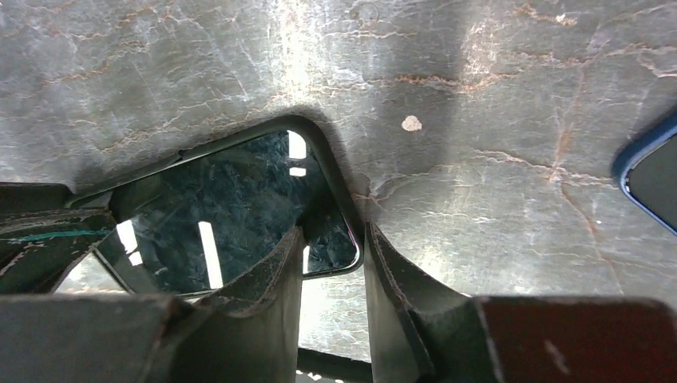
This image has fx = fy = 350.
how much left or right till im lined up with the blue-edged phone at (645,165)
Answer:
That's 4.1in right.
